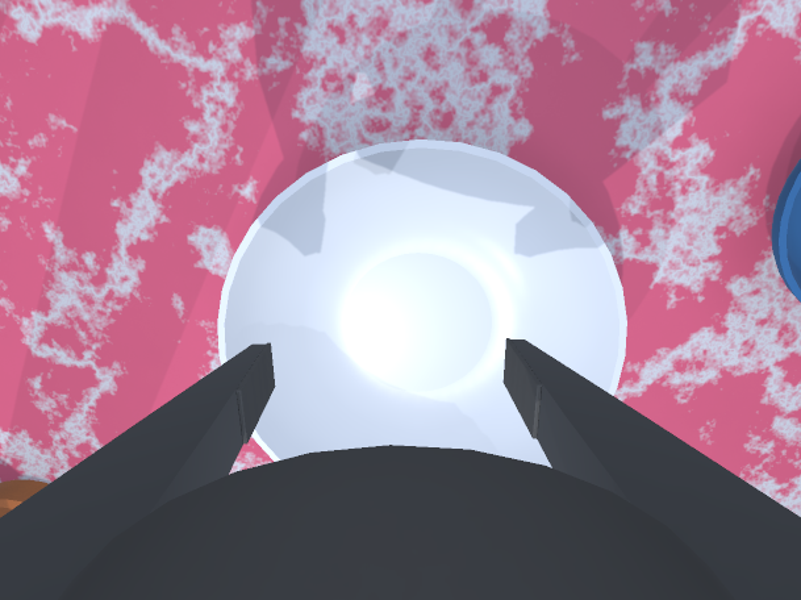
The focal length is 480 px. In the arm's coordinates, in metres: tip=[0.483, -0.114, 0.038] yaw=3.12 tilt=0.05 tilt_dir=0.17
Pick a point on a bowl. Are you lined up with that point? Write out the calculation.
Bowl: at (417, 299)
Going straight down, the gripper lands at: (395, 298)
Error right in the image ≈ 0.011 m
Error up in the image ≈ -0.001 m
Image right, in the arm's axes = (cos(yaw), sin(yaw)) = (cos(3.12), sin(3.12)) = (-1.000, 0.022)
Image up, in the arm's axes = (-sin(yaw), cos(yaw)) = (-0.022, -1.000)
Move = error right × image right + error up × image up = 0.011 × (-1.000, 0.022) + (-0.001) × (-0.022, -1.000) = (-0.011, 0.001) m
Goal = tip + move = (0.483, -0.114) + (-0.011, 0.001) = (0.472, -0.113) m
Length of the move = √((-0.011)² + 0.001²) = 0.011 m
Lined up (within 0.02 m)? 0.011 < 0.02, so yes
